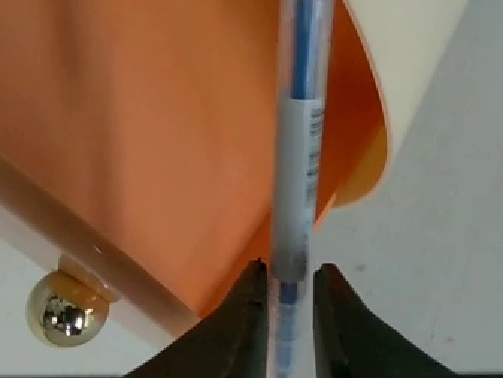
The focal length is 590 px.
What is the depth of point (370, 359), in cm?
8.7
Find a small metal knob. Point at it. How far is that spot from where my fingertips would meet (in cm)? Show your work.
Where the fingertips would meet: at (290, 278), depth ≈ 14.9 cm
Small metal knob: at (67, 313), depth ≈ 16.6 cm
Ahead = object depth − fingertip depth = 16.6 − 14.9 = 1.7 cm
Right of the fingertips ≈ -6.3 cm
Down from the fingertips ≈ 1.2 cm
Straight-line distance = √(ahead² + right² + down²) = √(1.7² + (-6.3)² + 1.2²) = 6.6 cm
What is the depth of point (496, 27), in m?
0.41
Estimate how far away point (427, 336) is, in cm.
46.7
